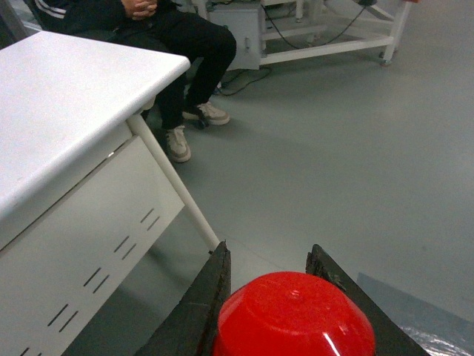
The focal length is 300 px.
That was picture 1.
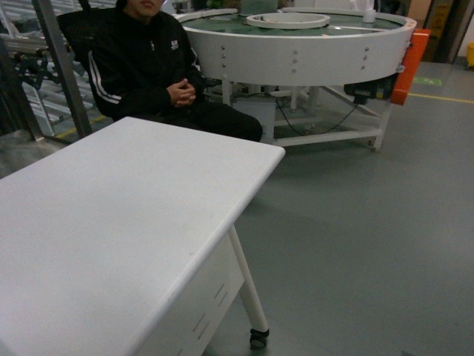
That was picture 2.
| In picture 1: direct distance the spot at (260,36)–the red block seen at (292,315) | 175.1 centimeters |
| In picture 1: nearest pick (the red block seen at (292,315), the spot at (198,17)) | the red block seen at (292,315) |
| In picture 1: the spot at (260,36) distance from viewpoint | 159.7 centimeters |
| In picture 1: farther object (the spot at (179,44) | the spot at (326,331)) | the spot at (179,44) |
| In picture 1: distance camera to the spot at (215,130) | 163.2 centimeters |
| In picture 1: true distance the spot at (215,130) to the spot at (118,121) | 115.3 centimeters |
